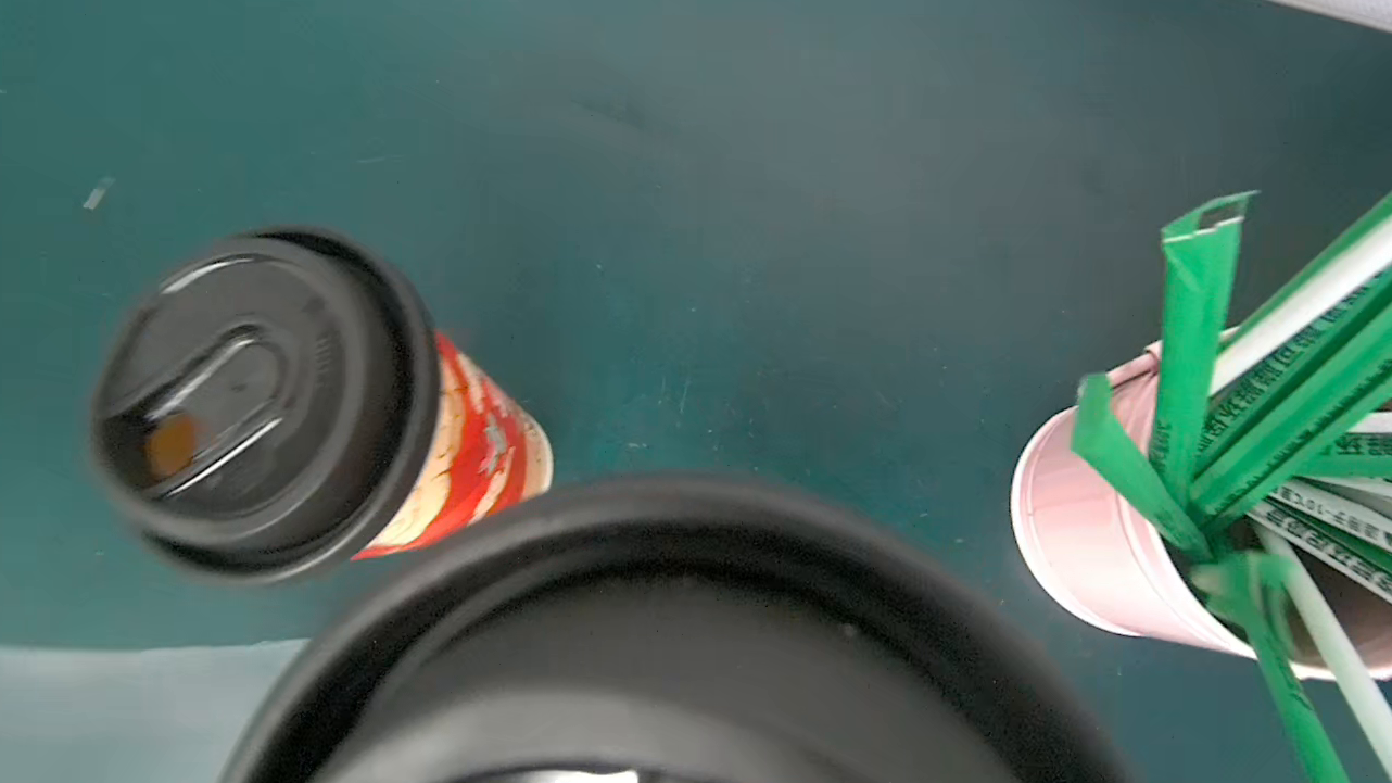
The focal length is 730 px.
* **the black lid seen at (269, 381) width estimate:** 0.08 metres
